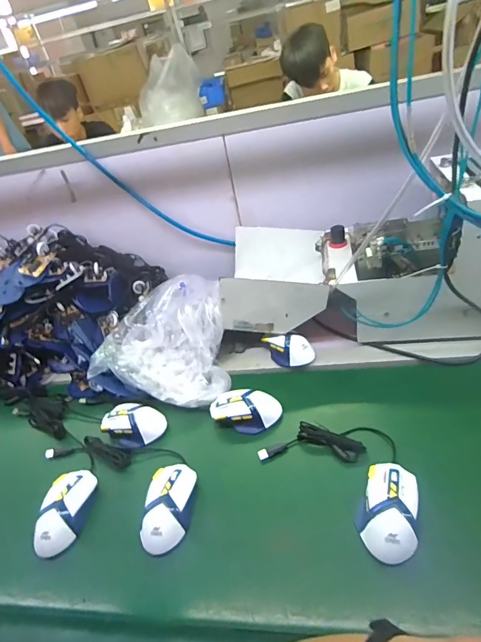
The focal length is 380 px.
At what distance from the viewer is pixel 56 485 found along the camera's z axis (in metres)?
0.616

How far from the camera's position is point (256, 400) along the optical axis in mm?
668

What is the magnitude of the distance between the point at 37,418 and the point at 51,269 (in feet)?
1.051

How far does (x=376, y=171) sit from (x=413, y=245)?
167mm

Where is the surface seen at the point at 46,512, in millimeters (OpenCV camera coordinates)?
(-299, 295, 585)

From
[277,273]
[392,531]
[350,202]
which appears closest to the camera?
[392,531]

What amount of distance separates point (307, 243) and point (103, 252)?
0.500 metres

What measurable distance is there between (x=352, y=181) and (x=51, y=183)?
2.238 feet

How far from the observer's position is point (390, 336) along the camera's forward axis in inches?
29.40

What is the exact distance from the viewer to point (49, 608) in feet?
1.705

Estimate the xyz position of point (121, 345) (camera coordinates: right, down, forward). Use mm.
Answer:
(-246, 51, 786)

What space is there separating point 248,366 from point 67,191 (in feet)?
1.973

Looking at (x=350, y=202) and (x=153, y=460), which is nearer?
(x=153, y=460)

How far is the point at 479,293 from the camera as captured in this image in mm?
725

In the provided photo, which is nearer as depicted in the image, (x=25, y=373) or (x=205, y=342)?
(x=205, y=342)

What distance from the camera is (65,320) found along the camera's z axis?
832mm

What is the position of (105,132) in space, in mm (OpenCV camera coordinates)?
(-786, -1099, 2213)

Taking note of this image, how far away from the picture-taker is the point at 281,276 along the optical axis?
0.908 m

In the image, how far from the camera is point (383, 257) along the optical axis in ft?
2.203

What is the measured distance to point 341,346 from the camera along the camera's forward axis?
0.789 m

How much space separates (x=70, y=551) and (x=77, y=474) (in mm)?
112

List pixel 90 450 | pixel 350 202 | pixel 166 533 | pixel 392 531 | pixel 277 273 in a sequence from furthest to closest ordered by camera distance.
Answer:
1. pixel 277 273
2. pixel 350 202
3. pixel 90 450
4. pixel 166 533
5. pixel 392 531

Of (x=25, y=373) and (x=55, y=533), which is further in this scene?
(x=25, y=373)
